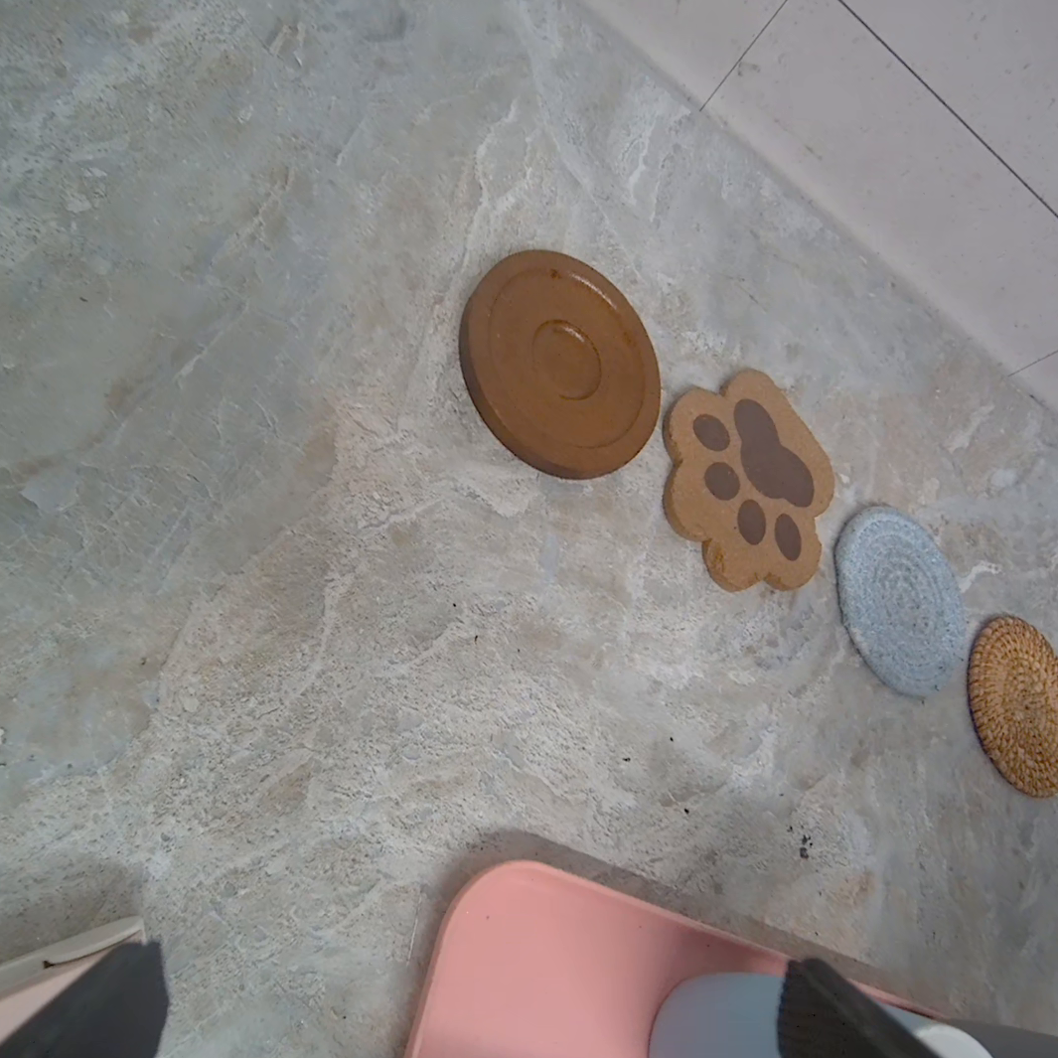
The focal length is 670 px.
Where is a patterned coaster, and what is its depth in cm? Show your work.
Pixel: (899, 595)
Endpoints: (857, 515), (942, 685)
Size in pixels = sqrt((942 - 857)^2 + (685 - 515)^2) = 190 px
Real size ≈ 10.7 cm
Depth = focal length * real size / size in pixels = 670 * 10.7 / 190 = 37.7 cm
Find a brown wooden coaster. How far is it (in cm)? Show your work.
Pixel: (554, 347)
Endpoints: (492, 268), (626, 462)
Size in pixels = sqrt((626 - 492)^2 + (462 - 268)^2) = 236 px
Real size ≈ 10.9 cm
Depth = focal length * real size / size in pixels = 670 * 10.9 / 236 = 30.9 cm
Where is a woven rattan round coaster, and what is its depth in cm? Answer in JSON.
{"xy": [1025, 715], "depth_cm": 43.1}
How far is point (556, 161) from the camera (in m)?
0.366
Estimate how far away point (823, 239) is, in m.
0.451
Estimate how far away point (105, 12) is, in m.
0.279
